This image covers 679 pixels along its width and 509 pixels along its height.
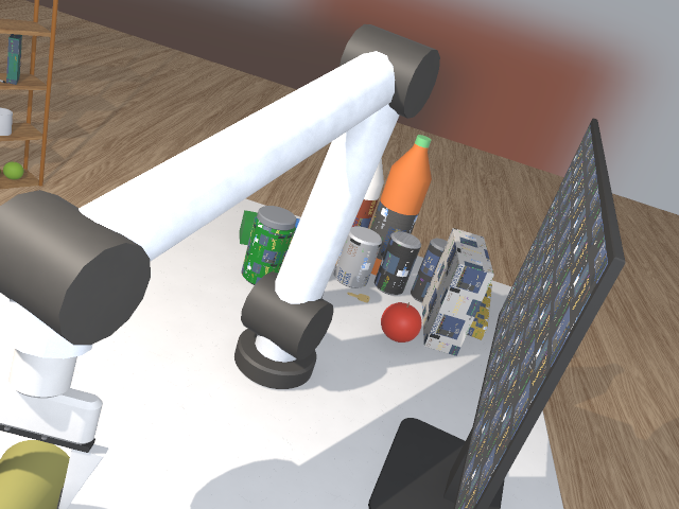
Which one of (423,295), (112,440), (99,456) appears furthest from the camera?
(423,295)

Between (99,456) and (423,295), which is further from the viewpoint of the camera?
(423,295)

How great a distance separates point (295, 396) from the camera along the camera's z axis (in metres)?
0.99

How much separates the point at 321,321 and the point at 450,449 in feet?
0.89

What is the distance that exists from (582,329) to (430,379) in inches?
27.04

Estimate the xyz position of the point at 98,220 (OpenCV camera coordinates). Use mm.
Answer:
(-209, -30, 558)

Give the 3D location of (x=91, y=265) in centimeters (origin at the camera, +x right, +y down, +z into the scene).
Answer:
(-19.6, 0.9, 51.1)

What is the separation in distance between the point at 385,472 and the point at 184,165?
20.22 inches

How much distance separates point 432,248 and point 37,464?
0.86 metres

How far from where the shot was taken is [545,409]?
251.8cm

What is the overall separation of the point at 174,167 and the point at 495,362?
0.48m

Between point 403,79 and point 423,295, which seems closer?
point 403,79

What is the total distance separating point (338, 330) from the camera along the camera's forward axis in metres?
1.18

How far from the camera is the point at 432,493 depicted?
0.88 m

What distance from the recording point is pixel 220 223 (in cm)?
141.7

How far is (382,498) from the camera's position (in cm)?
84.6

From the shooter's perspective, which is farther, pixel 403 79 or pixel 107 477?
pixel 403 79

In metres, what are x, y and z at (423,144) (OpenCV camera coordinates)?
(0.170, -0.222, 1.304)

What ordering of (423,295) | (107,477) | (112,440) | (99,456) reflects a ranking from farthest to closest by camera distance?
(423,295) > (112,440) > (107,477) > (99,456)

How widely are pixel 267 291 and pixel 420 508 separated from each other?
0.37 m

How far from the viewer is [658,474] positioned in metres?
2.36

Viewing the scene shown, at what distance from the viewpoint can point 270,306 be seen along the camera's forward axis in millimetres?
958

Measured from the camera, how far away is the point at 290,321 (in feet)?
3.10
